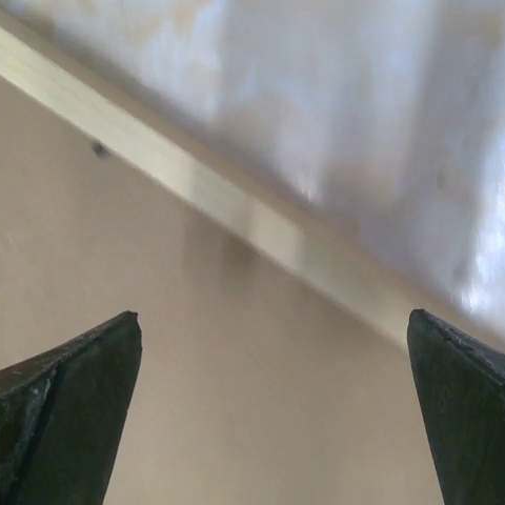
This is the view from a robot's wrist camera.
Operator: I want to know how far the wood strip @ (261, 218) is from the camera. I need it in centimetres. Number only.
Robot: 17.0
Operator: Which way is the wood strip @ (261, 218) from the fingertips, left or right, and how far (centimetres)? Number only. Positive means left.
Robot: +0.5
